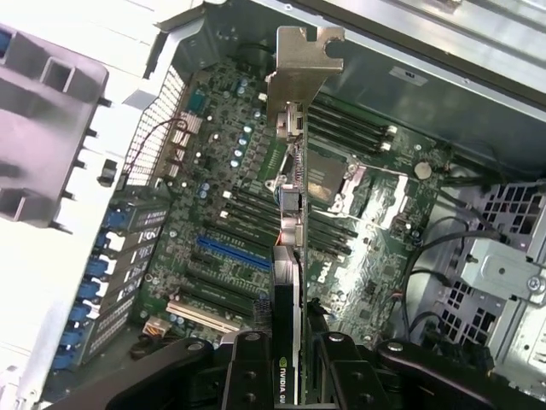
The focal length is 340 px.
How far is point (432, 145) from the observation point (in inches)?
15.33

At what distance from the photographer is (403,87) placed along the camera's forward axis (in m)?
0.29

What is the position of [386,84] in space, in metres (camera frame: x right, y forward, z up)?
(0.101, 0.296, 0.111)

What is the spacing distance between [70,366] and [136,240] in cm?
11.6

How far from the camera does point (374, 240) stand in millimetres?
391

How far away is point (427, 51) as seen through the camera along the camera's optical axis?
236mm

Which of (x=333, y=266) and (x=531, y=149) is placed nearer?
(x=531, y=149)

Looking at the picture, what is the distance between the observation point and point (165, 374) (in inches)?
3.39

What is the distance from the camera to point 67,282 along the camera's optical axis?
23.6cm

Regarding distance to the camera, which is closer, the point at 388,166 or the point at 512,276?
the point at 512,276

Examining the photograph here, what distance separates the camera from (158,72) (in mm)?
248

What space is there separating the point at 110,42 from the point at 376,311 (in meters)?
0.45

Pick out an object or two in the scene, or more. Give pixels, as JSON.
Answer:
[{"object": "gpu", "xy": [289, 256]}]

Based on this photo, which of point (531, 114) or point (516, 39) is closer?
point (531, 114)

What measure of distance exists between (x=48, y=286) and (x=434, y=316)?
470mm

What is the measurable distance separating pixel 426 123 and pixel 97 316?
0.37 m

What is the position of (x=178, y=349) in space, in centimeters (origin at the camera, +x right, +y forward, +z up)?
(-2.7, 9.7, -4.1)

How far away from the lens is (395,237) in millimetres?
392
